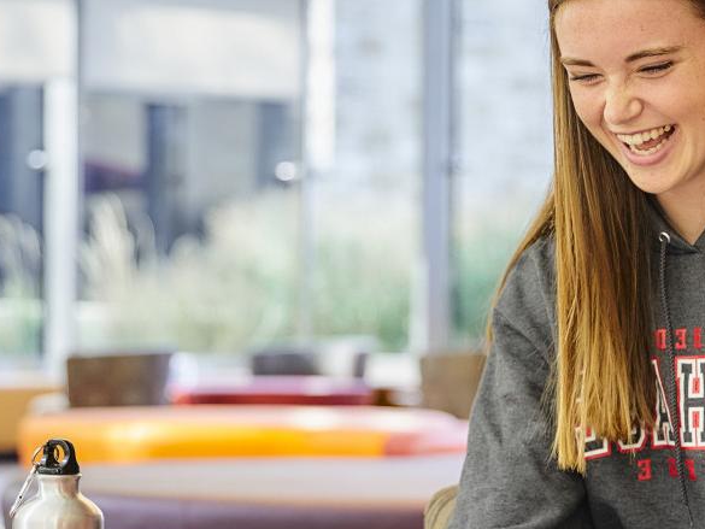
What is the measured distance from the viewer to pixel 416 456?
5.38 m

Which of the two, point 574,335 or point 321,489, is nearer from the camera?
point 574,335

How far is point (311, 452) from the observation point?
5.72 metres

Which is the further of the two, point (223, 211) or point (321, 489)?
point (223, 211)

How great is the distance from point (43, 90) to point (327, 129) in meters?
1.88

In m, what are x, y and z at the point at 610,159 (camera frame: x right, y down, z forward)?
(0.28, -0.11, 2.02)

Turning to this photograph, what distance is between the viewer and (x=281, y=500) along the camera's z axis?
3964 millimetres

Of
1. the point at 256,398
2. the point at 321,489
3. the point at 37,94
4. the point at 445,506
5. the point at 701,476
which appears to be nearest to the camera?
the point at 701,476

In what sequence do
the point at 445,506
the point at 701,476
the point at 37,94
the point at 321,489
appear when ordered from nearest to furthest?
the point at 701,476
the point at 445,506
the point at 321,489
the point at 37,94

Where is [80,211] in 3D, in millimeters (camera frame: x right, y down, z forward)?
(-1779, -346, 12046)

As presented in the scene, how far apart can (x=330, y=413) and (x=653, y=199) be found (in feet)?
13.9

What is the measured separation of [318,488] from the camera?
13.6 ft

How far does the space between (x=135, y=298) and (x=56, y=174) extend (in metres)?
0.96

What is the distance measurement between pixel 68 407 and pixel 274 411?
175 cm

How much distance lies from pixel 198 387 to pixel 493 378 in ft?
22.0

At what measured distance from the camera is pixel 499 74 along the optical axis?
37.9ft

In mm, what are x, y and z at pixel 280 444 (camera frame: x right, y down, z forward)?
(-226, 560, 5746)

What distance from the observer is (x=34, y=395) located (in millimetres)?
11348

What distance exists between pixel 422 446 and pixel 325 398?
2883mm

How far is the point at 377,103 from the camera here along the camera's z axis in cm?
1207

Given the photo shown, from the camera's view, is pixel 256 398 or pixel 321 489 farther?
pixel 256 398

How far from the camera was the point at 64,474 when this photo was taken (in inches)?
59.0

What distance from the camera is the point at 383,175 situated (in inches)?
473
